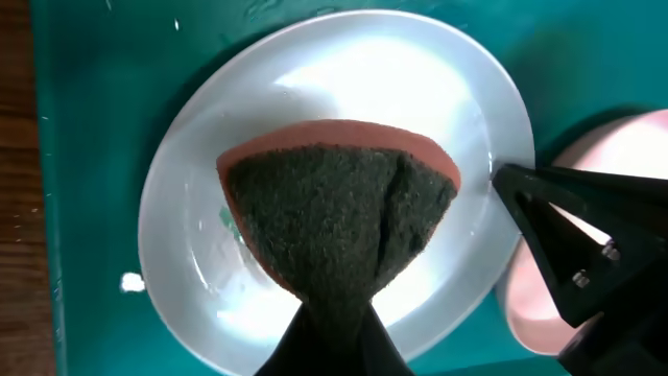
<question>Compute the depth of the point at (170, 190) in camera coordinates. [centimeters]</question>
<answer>About 13.7 centimeters.</answer>
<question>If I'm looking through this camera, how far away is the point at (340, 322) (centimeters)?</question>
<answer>I'd say 7.1 centimeters.</answer>
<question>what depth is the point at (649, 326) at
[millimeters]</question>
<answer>Depth: 128 millimeters.</answer>
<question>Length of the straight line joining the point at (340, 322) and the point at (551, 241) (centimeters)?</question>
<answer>~14.4 centimeters</answer>
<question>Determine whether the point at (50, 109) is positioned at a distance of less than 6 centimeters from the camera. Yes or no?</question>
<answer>no</answer>
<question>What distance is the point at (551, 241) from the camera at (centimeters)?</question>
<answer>It's about 16.7 centimeters away.</answer>
